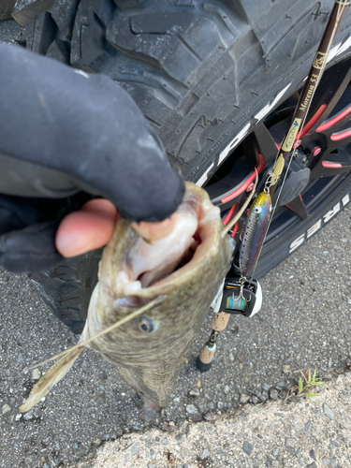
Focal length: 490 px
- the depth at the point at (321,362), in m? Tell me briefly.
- Looking through the camera, the point at (321,362) is about 0.728 meters away.
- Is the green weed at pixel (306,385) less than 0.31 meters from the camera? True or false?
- false
